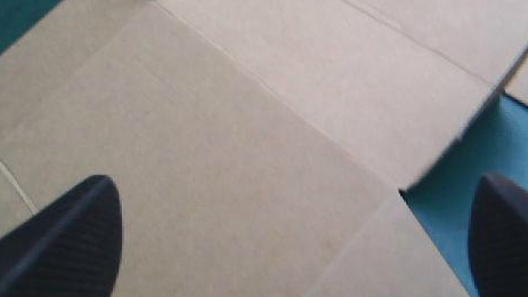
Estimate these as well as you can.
Before grasping the box at 321,81, should you move the gripper right? -> Yes.
how far ahead of the gripper tips is the box at 321,81 along its axis -> The box at 321,81: 274 millimetres.
